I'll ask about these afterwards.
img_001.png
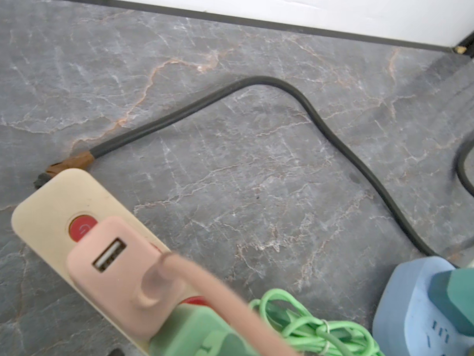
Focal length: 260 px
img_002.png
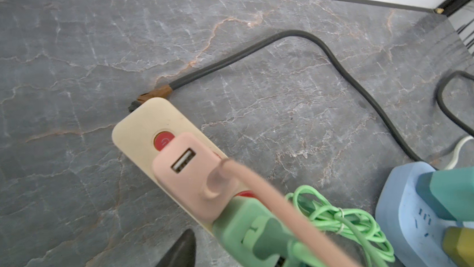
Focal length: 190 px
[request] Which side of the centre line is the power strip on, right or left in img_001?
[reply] right
